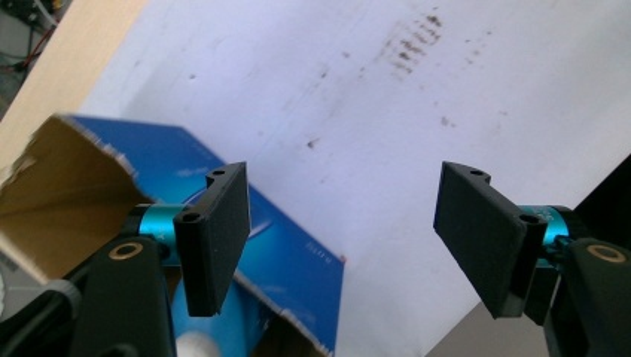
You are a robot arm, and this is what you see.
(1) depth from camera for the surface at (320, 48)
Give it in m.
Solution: approx. 0.347 meters
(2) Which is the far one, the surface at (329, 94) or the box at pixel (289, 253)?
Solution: the surface at (329, 94)
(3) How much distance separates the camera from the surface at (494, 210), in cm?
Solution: approx. 7.9 centimeters
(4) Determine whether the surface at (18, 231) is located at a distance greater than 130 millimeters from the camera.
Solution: yes
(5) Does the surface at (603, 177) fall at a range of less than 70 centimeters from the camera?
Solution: yes
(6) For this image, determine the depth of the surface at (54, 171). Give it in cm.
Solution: approx. 25.1 centimeters
